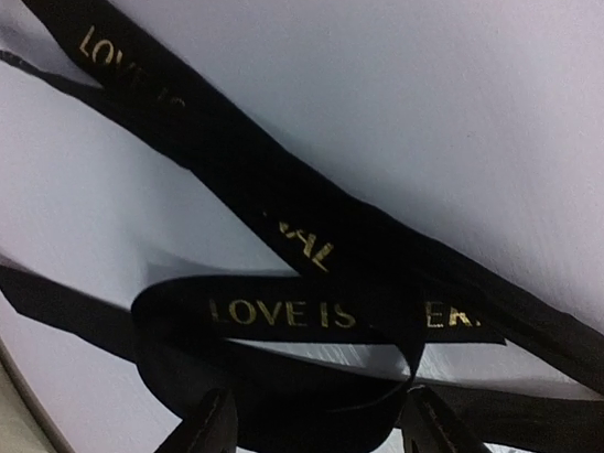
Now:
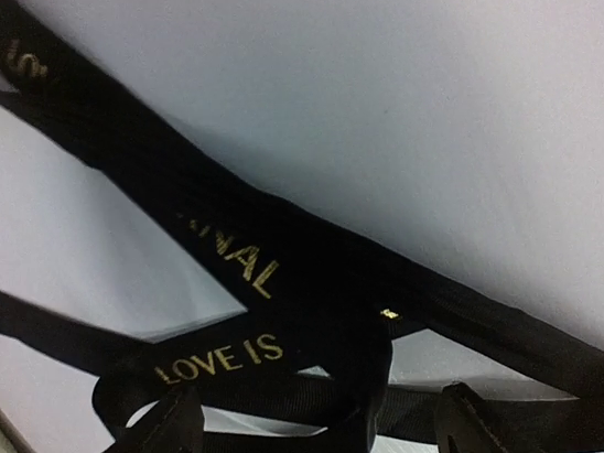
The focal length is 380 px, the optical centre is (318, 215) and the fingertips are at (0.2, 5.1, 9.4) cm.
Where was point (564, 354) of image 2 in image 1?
[603, 358]
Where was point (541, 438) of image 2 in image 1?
[578, 437]
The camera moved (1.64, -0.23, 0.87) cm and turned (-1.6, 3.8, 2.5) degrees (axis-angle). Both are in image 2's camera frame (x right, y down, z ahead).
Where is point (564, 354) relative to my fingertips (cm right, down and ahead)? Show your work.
Same point in image 1: (603, 358)
Lens distortion: too large to triangulate
Depth by eye ≈ 10.6 cm
Right of the camera ≈ 8.5 cm
Down from the camera ≈ 4.8 cm
From the fingertips = (right, down, depth) - fingertips = (8.5, 4.8, 10.6) - (0.2, 5.1, 9.4) = (8.3, -0.3, 1.2) cm
Would the fingertips close on that exact spot? no
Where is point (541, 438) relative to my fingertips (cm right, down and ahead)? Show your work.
Same point in image 1: (578, 437)
Lens distortion: too large to triangulate
Depth by eye ≈ 10.9 cm
Right of the camera ≈ 8.4 cm
Down from the camera ≈ 8.4 cm
From the fingertips = (right, down, depth) - fingertips = (8.4, 8.4, 10.9) - (0.2, 5.1, 9.4) = (8.2, 3.3, 1.5) cm
Would the fingertips close on that exact spot? no
